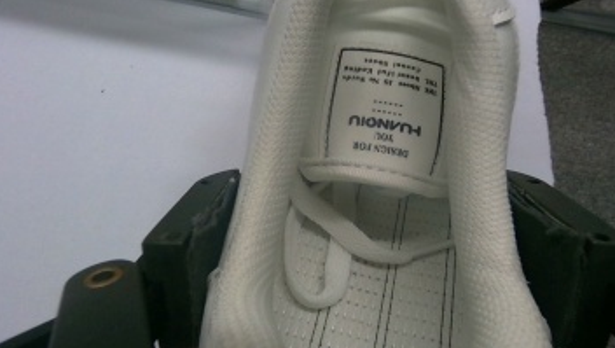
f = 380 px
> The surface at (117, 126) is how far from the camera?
19.9 cm.
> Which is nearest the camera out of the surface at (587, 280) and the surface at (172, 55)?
The surface at (587, 280).
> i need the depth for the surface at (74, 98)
20.7 cm.
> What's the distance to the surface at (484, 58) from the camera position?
7.9 cm.
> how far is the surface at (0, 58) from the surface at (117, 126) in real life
8.7 cm.
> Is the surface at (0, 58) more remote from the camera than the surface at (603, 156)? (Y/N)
N.
